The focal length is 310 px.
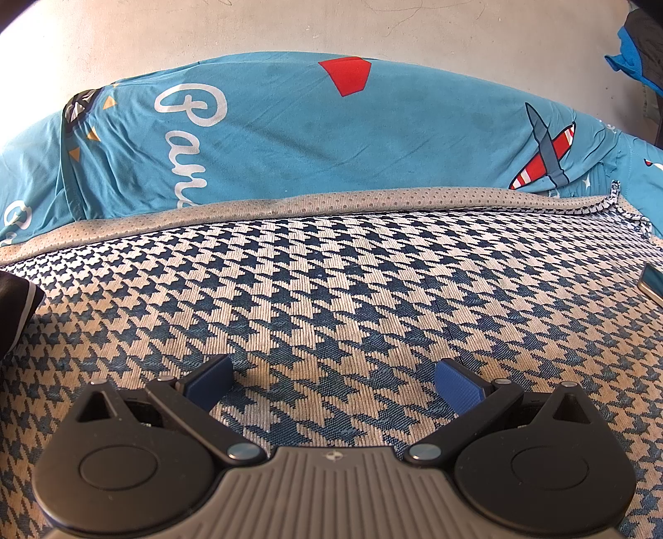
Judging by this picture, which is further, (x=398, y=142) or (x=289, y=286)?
(x=398, y=142)

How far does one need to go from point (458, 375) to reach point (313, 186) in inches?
9.97

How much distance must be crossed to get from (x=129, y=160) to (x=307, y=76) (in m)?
0.211

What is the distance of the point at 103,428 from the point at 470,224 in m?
0.321

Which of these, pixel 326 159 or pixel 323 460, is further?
pixel 326 159

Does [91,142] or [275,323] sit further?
[91,142]

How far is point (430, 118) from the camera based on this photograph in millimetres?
306

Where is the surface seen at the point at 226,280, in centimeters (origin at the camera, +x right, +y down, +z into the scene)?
(-7.5, -0.5, 21.0)

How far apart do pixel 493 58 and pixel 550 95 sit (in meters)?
0.146

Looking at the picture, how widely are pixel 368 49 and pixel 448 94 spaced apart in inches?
5.00

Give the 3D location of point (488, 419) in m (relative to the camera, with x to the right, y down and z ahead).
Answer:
(0.039, 0.033, 0.066)

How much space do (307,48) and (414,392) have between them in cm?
40.0

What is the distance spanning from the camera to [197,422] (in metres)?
0.066

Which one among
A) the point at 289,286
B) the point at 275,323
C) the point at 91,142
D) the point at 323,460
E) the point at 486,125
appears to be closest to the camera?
the point at 323,460

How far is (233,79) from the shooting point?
25.8cm

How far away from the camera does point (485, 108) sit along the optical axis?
0.312m

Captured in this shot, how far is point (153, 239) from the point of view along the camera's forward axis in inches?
10.01

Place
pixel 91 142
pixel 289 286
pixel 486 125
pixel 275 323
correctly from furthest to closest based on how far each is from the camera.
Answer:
pixel 486 125
pixel 91 142
pixel 289 286
pixel 275 323

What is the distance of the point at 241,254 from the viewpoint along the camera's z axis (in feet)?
0.768

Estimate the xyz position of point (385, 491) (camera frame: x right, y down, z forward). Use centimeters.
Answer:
(0.9, 3.6, 4.6)

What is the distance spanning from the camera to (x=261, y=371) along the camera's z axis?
154mm

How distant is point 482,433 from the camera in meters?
0.062

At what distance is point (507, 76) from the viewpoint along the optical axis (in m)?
0.358
